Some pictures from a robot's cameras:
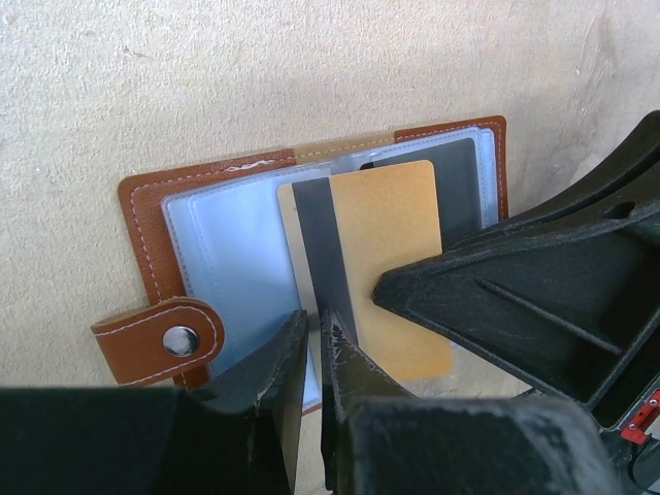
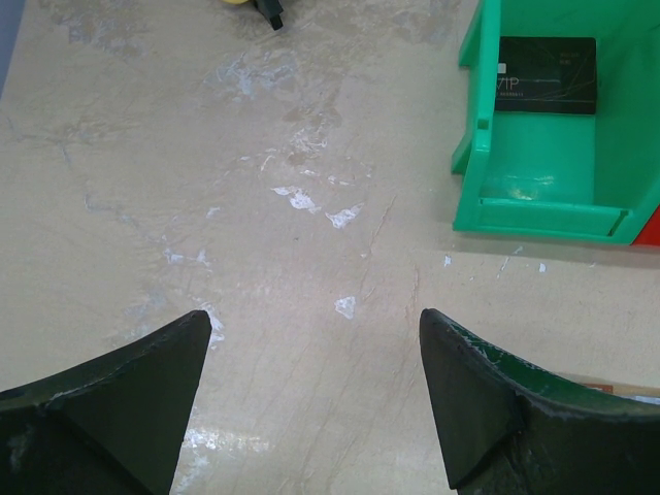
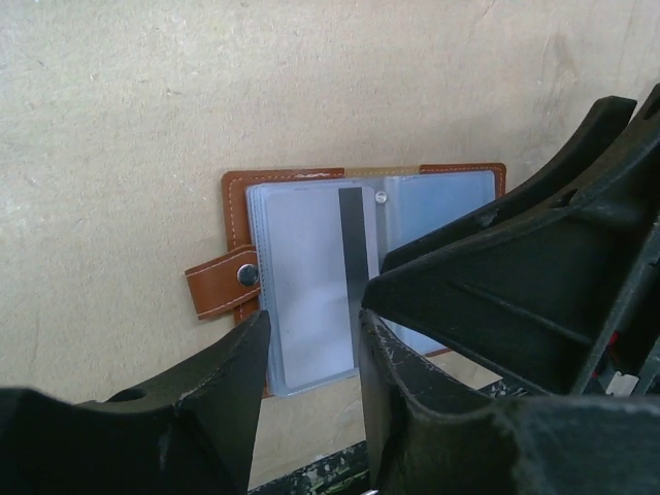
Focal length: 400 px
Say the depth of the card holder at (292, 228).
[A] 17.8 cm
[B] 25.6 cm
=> A
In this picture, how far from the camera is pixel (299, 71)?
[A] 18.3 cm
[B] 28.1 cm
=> A
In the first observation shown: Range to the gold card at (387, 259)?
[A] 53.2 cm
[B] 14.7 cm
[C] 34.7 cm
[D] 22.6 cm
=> B
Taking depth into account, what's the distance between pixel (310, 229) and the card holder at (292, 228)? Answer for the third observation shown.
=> 0.9 cm
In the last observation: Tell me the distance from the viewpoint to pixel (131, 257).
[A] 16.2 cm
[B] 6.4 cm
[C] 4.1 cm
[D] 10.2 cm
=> A
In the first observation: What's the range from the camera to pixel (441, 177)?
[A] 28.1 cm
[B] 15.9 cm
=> B
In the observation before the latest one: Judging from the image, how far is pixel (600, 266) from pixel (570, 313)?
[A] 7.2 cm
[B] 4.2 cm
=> B
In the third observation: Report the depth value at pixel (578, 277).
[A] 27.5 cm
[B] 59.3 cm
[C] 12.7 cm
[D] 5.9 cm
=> C
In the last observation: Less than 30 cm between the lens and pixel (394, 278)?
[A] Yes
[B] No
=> A
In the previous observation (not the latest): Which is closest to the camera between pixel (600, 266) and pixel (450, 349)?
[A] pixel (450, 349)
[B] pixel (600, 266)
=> A
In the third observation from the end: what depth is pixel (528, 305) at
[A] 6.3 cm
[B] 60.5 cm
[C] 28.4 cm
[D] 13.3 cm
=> D
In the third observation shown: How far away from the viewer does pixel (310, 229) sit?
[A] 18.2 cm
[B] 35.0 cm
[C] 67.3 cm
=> A
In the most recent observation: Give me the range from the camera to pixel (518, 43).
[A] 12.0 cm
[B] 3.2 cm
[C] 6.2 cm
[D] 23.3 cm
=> D
